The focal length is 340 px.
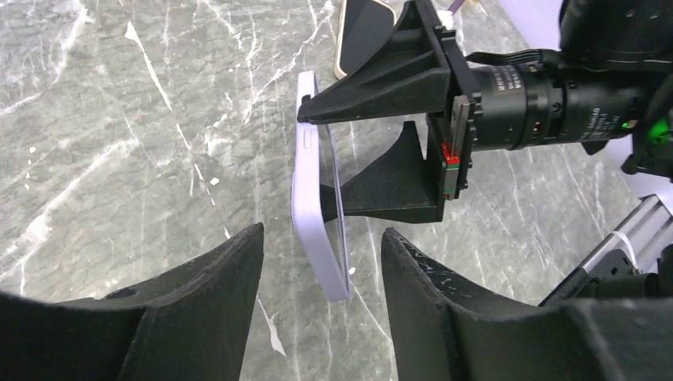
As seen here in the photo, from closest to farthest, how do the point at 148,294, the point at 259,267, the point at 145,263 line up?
the point at 148,294 → the point at 259,267 → the point at 145,263

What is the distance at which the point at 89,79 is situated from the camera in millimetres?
282

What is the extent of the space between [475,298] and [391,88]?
128 millimetres

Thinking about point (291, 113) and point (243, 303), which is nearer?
point (243, 303)

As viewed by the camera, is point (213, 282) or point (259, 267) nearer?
point (213, 282)

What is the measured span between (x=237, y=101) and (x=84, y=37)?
13.7 centimetres

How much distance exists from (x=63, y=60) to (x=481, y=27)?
563 millimetres

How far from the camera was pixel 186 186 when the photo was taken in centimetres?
28.0

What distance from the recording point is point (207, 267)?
0.095 metres

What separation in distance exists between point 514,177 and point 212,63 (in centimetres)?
38.5

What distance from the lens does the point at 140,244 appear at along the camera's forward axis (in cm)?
25.1

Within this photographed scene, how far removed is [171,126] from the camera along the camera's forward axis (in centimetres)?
29.4

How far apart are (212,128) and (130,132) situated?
65mm

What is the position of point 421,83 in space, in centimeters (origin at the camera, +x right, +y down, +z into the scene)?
(4.4, -5.5, 17.3)

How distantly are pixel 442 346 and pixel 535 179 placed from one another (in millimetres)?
468

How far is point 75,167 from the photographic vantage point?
25.4 centimetres

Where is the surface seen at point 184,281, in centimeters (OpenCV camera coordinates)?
(-3.8, 2.2, 8.5)

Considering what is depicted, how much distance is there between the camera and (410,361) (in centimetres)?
9.1

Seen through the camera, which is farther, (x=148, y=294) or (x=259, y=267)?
(x=259, y=267)

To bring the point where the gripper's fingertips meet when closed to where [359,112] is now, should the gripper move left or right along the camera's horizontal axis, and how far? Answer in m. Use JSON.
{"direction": "right", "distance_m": 0.019}

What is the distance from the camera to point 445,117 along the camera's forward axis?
20.6cm

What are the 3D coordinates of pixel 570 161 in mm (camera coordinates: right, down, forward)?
(350, -47, 507)

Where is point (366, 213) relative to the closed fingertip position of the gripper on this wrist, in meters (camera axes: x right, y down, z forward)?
(0.028, -0.003, 0.093)

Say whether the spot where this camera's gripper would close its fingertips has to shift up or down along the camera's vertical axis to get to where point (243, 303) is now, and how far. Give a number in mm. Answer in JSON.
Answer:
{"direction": "down", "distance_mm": 20}

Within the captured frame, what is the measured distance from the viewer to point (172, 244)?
259 mm

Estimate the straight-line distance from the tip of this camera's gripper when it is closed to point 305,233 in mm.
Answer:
7

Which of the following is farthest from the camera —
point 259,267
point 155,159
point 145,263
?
point 155,159
